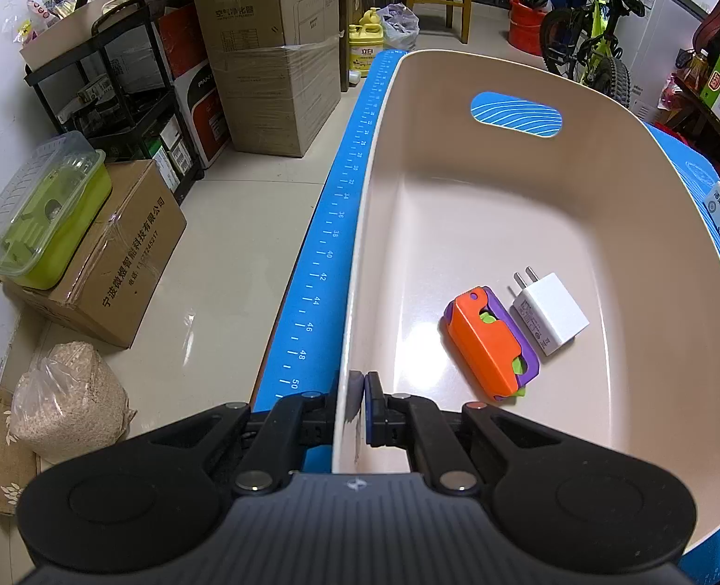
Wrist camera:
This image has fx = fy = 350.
Do you think the beige bin at 497,188 or the white plug charger at 551,313 is closer to the camera? Answer: the white plug charger
How far away from the viewer does the black rack at 110,108 sit? Roughly is fine. Answer: around 62 cm
Quick one: depth of the bicycle at 595,43? Roughly is fine. Answer: around 64 cm
